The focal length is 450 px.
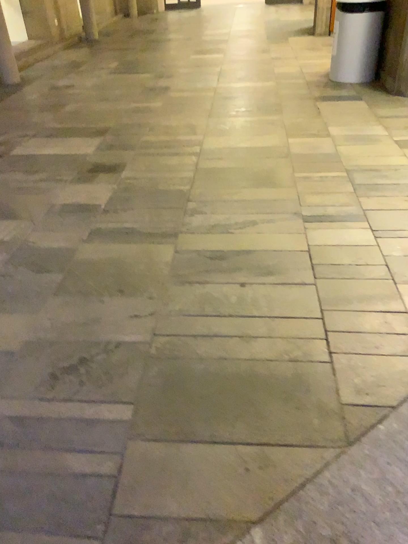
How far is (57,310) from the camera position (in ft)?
5.71

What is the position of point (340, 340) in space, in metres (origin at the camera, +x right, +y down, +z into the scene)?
(0.46, 0.25, 1.53)

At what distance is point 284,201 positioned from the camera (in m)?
2.41

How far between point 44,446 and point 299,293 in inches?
40.6

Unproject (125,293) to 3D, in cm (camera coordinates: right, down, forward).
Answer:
(-31, 11, 180)

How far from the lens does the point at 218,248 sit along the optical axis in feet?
6.74

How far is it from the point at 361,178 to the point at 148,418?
6.35 feet

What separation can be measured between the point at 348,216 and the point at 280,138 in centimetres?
121

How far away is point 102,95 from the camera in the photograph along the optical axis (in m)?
4.64

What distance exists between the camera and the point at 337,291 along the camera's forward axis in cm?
176

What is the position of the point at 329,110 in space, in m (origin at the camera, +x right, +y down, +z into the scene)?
(1.05, -1.29, 3.77)

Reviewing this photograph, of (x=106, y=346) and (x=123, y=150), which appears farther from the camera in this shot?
(x=123, y=150)

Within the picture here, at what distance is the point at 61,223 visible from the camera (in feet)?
7.61

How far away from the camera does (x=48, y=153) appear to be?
3.22 m

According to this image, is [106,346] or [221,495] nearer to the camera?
[221,495]

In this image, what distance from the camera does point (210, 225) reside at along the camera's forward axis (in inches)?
88.0

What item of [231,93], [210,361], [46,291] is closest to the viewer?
[210,361]

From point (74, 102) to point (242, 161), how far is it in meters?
2.38

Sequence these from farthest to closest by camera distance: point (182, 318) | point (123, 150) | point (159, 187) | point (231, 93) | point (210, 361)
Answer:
point (231, 93) → point (123, 150) → point (159, 187) → point (182, 318) → point (210, 361)

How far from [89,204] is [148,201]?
0.33 meters

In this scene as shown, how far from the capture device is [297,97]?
4164 millimetres

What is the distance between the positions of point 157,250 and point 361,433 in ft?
3.82

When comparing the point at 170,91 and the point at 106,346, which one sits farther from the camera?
the point at 170,91
